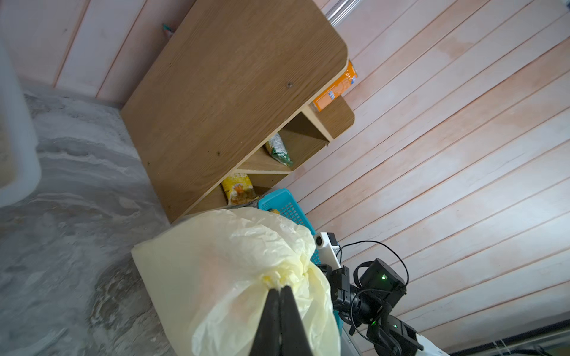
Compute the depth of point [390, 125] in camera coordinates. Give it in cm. 64.2
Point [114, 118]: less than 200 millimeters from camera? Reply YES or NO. NO
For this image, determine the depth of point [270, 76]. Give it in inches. 11.7
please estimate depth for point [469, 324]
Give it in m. 0.604
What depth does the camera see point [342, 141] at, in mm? 696
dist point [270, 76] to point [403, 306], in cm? 77.8
